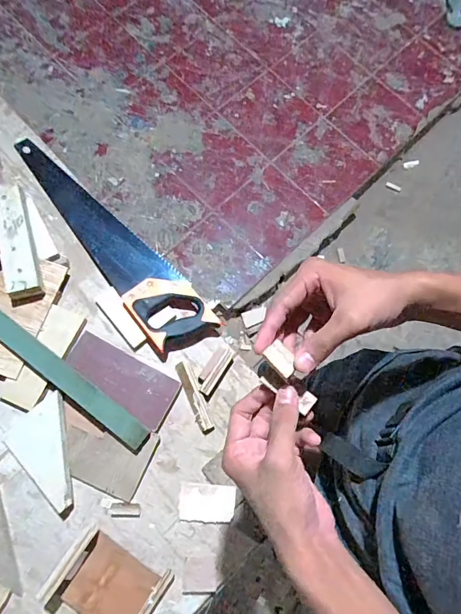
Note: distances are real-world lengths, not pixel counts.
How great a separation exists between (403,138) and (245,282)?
0.861 meters

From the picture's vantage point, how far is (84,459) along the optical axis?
0.631m

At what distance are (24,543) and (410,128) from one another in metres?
1.779

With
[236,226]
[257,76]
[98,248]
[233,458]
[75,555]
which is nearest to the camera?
[233,458]

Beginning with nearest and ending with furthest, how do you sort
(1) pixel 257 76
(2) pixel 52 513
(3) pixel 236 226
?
(2) pixel 52 513 → (3) pixel 236 226 → (1) pixel 257 76

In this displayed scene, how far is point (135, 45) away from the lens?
1.651 metres

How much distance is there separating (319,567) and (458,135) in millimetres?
1920

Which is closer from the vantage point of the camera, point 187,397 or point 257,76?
point 187,397

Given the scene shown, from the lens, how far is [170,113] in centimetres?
150.8

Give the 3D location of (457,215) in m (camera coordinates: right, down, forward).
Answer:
(0.964, -0.389, 1.649)

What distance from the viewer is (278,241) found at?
140.1 centimetres

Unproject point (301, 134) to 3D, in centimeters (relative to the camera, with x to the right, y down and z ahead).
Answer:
(28.1, -68.0, 152.9)

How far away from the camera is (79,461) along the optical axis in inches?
24.79

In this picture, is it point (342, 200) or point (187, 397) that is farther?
point (342, 200)

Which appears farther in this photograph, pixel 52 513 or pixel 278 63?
pixel 278 63

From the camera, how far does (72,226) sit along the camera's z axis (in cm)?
73.2

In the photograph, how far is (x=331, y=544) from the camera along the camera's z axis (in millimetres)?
309

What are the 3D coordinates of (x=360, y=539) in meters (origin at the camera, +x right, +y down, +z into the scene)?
(0.130, 0.234, 0.390)

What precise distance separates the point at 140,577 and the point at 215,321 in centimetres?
41.1

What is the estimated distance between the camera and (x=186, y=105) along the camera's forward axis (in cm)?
153.6

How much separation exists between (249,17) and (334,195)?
3.040ft

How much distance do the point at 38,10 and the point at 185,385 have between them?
73.18 inches

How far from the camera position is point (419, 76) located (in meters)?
1.592
